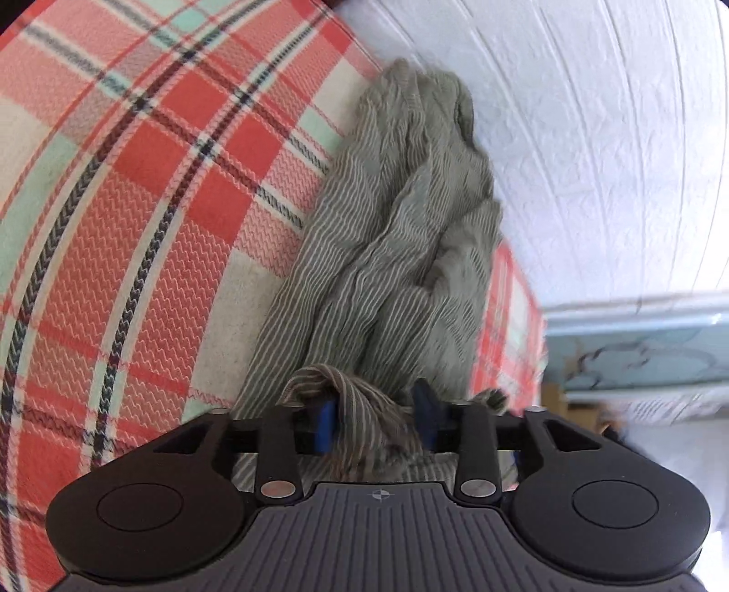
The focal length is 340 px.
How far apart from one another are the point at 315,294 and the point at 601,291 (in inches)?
28.32

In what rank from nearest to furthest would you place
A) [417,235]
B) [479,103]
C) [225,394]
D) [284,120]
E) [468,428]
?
[468,428]
[225,394]
[284,120]
[417,235]
[479,103]

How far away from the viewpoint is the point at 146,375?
12.6 centimetres

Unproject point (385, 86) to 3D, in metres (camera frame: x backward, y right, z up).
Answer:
(-0.256, 0.008, 0.194)

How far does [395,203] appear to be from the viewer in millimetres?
248

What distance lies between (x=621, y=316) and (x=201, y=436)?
35.16 inches

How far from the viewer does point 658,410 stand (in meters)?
1.334

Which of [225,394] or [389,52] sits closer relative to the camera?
[225,394]

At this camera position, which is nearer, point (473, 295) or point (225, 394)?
point (225, 394)

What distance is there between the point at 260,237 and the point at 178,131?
79mm

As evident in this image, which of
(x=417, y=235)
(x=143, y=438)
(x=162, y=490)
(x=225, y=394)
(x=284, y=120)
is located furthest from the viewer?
(x=417, y=235)

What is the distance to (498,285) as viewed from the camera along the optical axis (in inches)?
17.46

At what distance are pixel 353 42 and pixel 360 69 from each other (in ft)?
0.127

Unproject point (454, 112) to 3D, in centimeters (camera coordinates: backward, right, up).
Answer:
(-34.3, 9.1, 22.6)

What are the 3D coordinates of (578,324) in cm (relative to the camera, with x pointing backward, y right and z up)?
(-76.4, 51.7, -4.6)

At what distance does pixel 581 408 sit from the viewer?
4.573 feet

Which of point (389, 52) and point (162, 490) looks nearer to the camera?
point (162, 490)

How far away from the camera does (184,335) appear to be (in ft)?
0.471

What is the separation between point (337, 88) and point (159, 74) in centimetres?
15.4

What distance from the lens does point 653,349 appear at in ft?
2.687

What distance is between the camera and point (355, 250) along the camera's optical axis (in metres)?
0.225

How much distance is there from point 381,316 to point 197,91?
18.6 centimetres

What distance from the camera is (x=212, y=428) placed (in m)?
0.078
